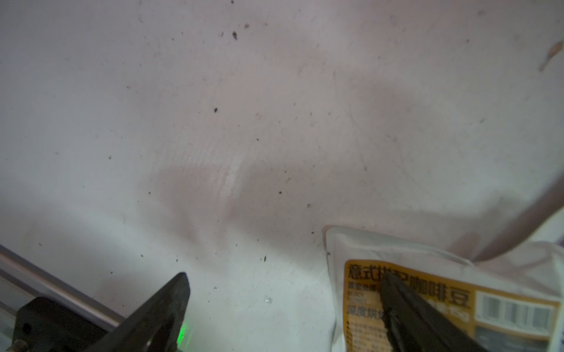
the orange-yellow bag seen at (442, 290) depth estimate (m):
0.09
spatial distance the orange-yellow bag seen at (442, 290) to the surface at (472, 191) (m):
0.04
camera-nearest of the surface at (405, 291) and the surface at (102, 201):
surface at (405, 291)
closest between the surface at (187, 200) and the surface at (233, 63):
surface at (233, 63)
shallower of the surface at (428, 197) and the surface at (215, 307):
surface at (428, 197)
